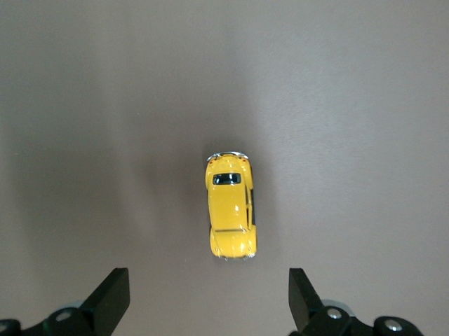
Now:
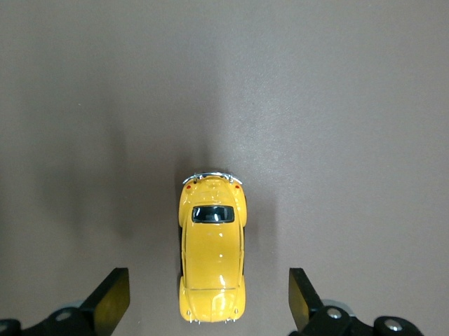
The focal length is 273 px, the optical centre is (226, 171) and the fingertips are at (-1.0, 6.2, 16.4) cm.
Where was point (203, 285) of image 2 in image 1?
[223, 227]
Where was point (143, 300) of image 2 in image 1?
[187, 245]
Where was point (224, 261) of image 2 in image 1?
[236, 210]
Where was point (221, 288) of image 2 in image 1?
[235, 229]
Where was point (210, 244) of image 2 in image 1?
[226, 199]
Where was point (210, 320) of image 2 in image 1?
[232, 255]
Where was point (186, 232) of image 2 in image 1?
[210, 192]
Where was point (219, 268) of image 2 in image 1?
[233, 216]
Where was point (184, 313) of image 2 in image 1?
[214, 249]
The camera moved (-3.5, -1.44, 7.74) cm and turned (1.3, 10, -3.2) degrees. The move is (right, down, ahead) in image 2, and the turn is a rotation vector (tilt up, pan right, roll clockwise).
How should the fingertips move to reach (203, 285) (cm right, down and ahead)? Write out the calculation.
Match in image 1: (223, 227)
Lens distortion: small
Corrected for the turn = (223, 227) rotated by (-1.3, -10, 3.2) degrees = (171, 233)
Shift in y = 233 − 285 = -52 px
Pixels from centre = 233 − 171 = 62 px
Depth = (focal length × move down − pixels from centre × move ahead) / shift = (273 × (-1.44) − 62 × 7.74) / (-52) = (-393.12 − 479.88) / (-52) = -873 / (-52) = 16.8 cm
Right of the camera = (x − centre x) × depth / focal length = (203 − 226) × 16.8 / 273 = -1.4 cm
Down from the camera = (y − centre y) × depth / focal length = (285 − 171) × 16.8 / 273 = 7.0 cm
From the fingertips = (right, down, depth) − fingertips = (-1.4, 7.0, 16.8) − (-1.0, 6.2, 16.4) = (-0.4, 0.8, 0.4) cm
Between the fingers? yes
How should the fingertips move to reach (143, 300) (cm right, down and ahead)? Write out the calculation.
Match in image 1: (187, 245)
Lens distortion: small
Corrected for the turn = (187, 245) rotated by (-1.3, -10, 3.2) degrees = (132, 251)
Shift in y = 251 − 300 = -49 px
Pixels from centre = 251 − 171 = 80 px
Depth = (focal length × move down − pixels from centre × move ahead) / shift = (273 × (-1.44) − 80 × 7.74) / (-49) = (-393.12 − 619.2) / (-49) = -1012.32 / (-49) = 20.7 cm
Right of the camera ≈ -6.3 cm
Down from the camera ≈ 9.9 cm
From the fingertips = (right, down, depth) − fingertips = (-6.3, 9.9, 20.7) − (-1.0, 6.2, 16.4) = (-5.3, 3.7, 4.3) cm
Between the fingers? no
